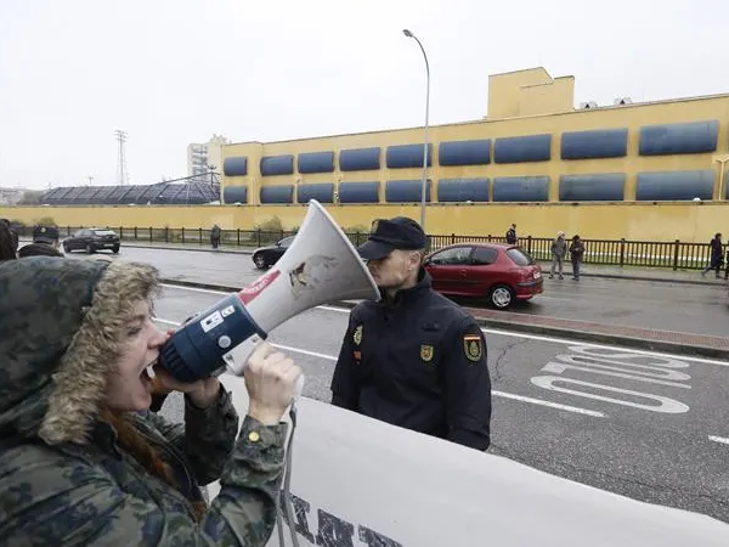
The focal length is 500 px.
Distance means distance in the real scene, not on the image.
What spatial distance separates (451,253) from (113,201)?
51.1m

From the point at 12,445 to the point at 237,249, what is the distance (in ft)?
95.3

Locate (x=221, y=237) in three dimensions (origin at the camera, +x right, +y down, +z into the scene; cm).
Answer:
(-978, -248, 3563)

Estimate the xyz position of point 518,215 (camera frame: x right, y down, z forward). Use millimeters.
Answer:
(8453, -3164, 27106)

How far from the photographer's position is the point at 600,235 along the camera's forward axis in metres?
24.8

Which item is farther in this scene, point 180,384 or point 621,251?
point 621,251

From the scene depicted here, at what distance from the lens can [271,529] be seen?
3.52 feet

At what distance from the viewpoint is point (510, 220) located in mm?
27395

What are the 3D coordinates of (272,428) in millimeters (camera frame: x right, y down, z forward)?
(-202, 345, 1140)

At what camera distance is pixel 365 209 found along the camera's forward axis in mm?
32482

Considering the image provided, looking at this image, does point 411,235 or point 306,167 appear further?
point 306,167

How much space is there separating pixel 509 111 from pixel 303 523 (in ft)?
120

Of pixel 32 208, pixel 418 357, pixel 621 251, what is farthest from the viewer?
pixel 32 208

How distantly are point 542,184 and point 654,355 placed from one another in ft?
72.4

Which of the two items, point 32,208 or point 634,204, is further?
point 32,208

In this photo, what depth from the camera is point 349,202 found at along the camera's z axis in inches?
1383

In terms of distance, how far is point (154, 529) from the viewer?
0.97 metres

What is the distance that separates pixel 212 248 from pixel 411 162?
13.3 meters

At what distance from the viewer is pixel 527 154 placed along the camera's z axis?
27.8 metres

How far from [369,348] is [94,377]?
148 cm

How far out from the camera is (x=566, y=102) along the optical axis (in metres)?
31.5

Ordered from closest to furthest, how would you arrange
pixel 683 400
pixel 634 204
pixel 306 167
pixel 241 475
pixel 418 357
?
1. pixel 241 475
2. pixel 418 357
3. pixel 683 400
4. pixel 634 204
5. pixel 306 167

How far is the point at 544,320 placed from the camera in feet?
29.4
